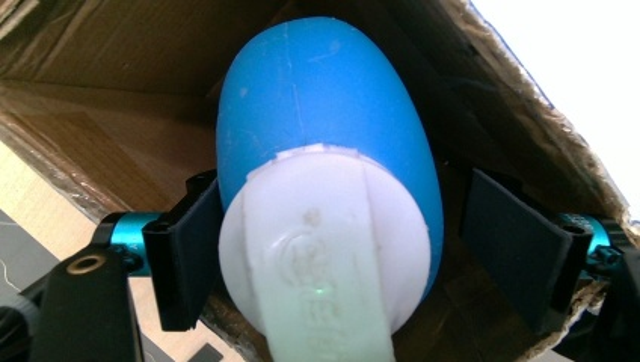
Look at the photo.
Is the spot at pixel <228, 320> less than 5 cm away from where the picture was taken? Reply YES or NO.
NO
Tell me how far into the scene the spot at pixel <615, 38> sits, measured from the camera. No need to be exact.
22 cm
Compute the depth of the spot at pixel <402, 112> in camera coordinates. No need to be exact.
6 cm
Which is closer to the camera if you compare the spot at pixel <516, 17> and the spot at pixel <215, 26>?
the spot at pixel <215, 26>
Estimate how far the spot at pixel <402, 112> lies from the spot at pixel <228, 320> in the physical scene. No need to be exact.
6 cm
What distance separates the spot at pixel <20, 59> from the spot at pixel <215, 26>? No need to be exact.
9 cm
